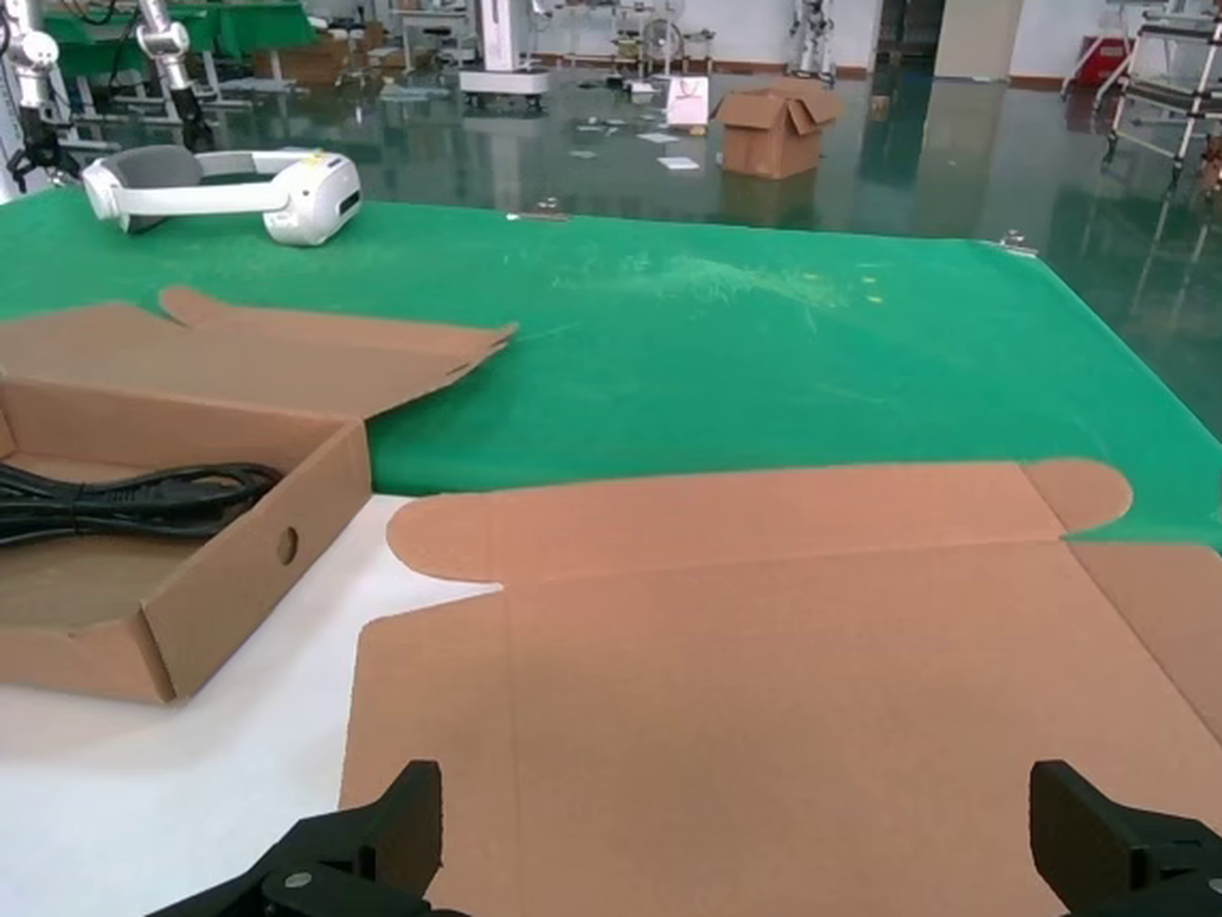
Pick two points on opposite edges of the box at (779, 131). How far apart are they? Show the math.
True span ≈ 39.9 cm
Endpoints: (779, 82), (779, 178)
Span in the image = 178 - 82 = 96 px
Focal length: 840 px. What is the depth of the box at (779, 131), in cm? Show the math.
Distance = focal length * true span / span in the image = 840 * 39.9 / 96 = 349.1 cm
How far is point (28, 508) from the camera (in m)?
0.423
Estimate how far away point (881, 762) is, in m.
0.320
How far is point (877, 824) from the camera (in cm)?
29.7
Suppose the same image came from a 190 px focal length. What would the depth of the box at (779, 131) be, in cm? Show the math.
Distance = focal length * true span / span in the image = 190 * 39.9 / 96 = 79.0 cm
